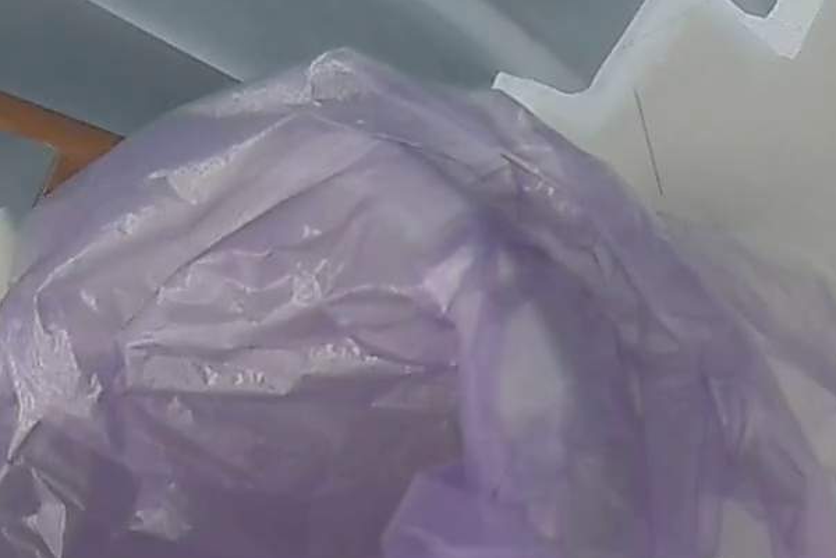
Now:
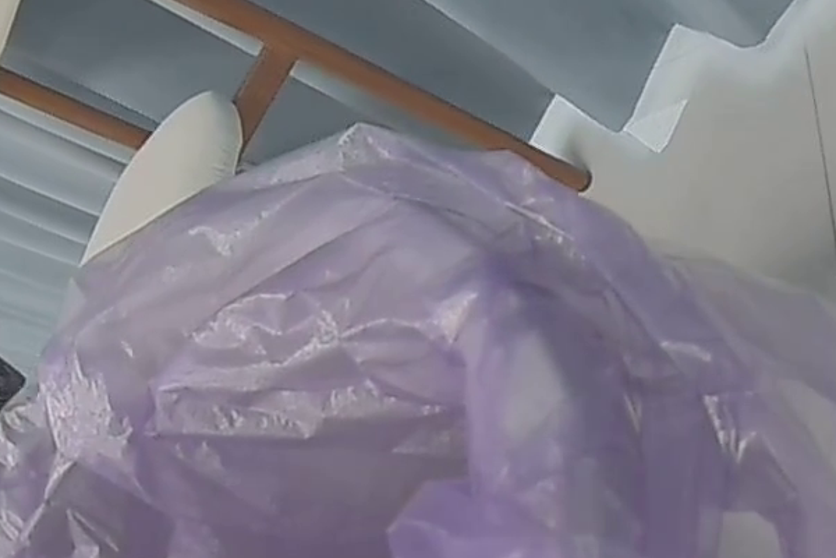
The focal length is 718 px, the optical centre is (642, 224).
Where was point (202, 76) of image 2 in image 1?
[0, 182]
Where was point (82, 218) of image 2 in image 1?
out of view
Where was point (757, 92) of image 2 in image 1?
[591, 144]
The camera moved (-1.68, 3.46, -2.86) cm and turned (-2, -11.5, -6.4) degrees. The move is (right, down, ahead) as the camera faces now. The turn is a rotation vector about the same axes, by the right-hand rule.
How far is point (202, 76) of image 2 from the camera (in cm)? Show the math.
In image 1: (0, 182)
Lens distortion: too large to triangulate
Depth ≈ 76.2 cm
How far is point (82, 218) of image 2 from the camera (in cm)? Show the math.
In image 1: out of view, so can't triangulate
Depth ≈ 100.9 cm
